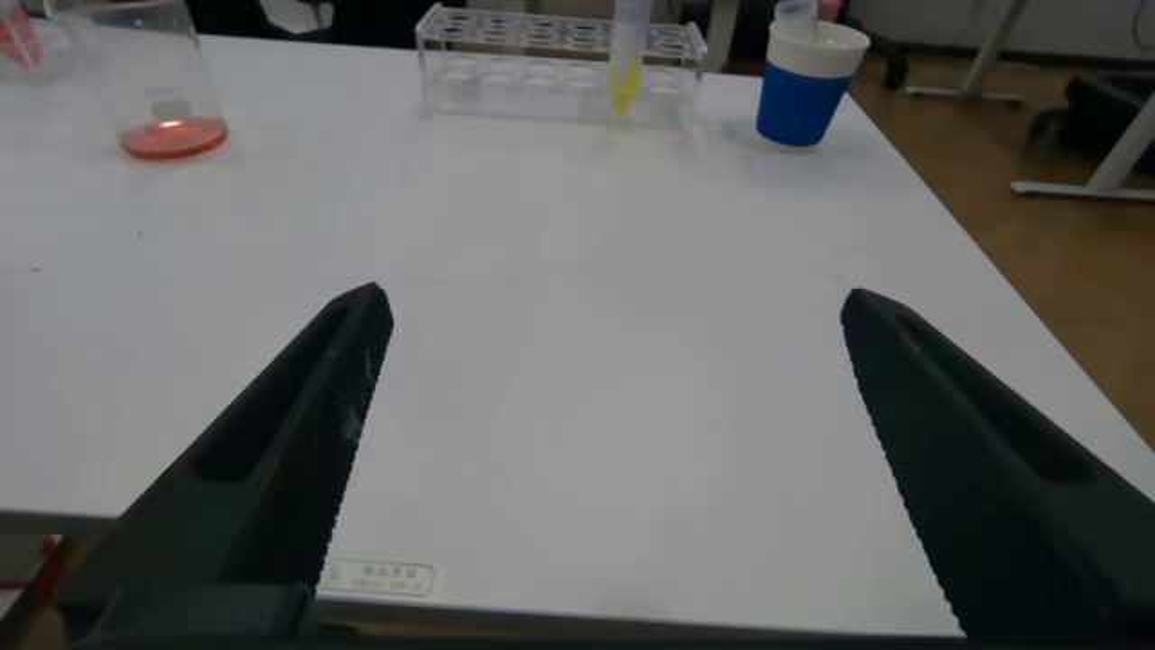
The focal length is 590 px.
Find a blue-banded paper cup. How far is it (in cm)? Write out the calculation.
Location: (813, 65)
Edges: (763, 77), (845, 89)
Size in pixels = √((845 - 763)² + (89 - 77)²) = 83 px
Physical size ≈ 6.5 cm
Depth = focal length × physical size / size in pixels = 590 × 6.5 / 83 = 46.2 cm
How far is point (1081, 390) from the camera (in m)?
0.315
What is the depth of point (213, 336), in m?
0.303
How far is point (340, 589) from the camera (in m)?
0.211
